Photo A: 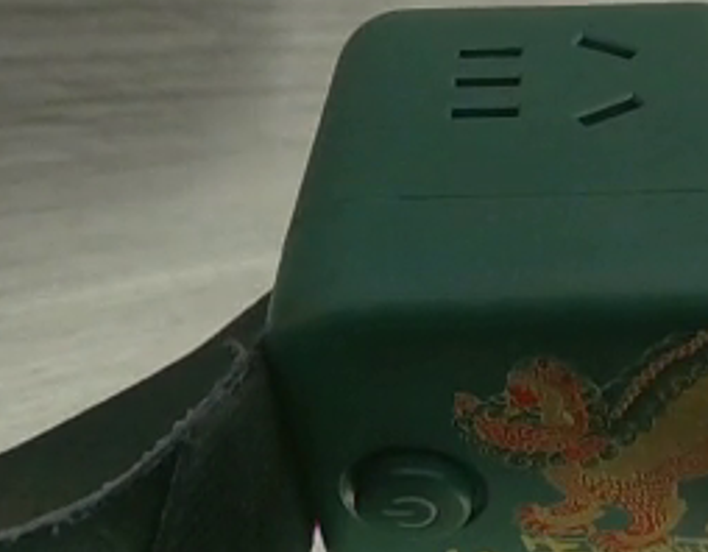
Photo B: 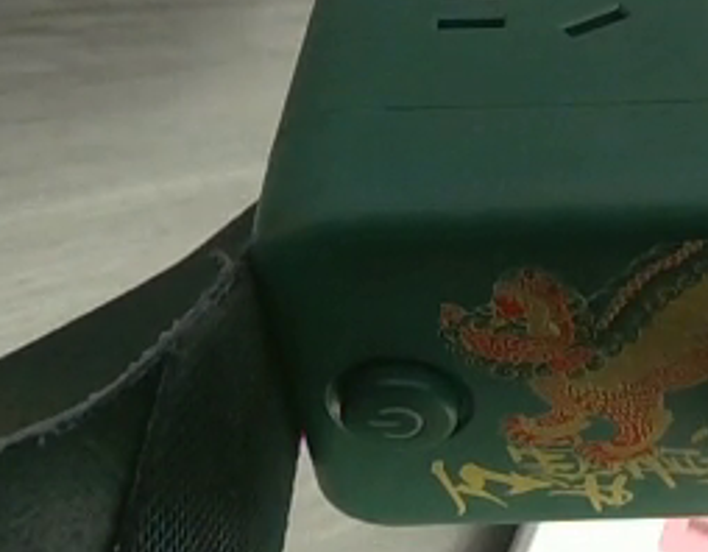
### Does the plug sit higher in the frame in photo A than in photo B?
no

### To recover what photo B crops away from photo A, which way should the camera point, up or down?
up

